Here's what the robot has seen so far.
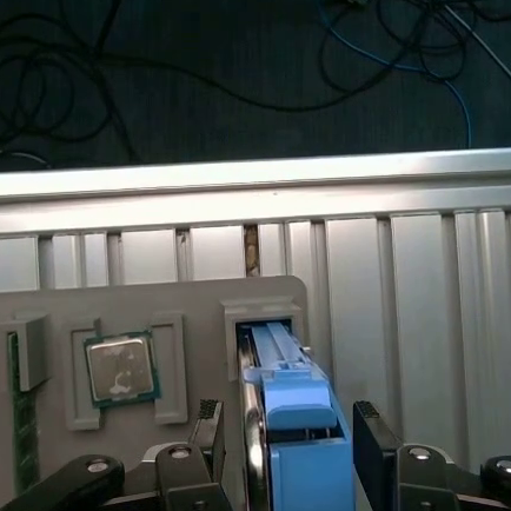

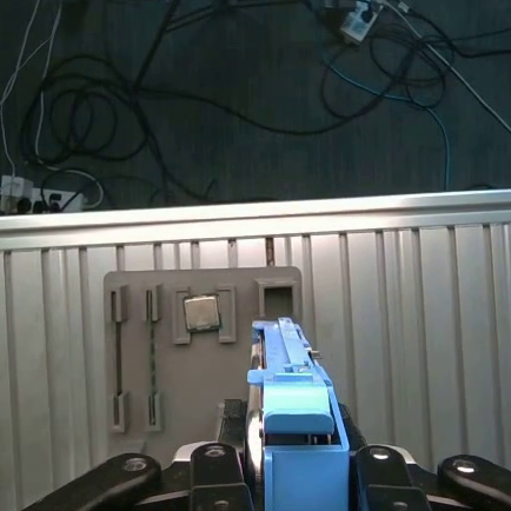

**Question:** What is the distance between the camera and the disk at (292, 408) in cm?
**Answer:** 11.5 cm

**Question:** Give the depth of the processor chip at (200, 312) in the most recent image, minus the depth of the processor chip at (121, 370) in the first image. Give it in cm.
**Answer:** 22.8 cm

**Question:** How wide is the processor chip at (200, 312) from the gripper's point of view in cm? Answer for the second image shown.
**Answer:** 3.4 cm

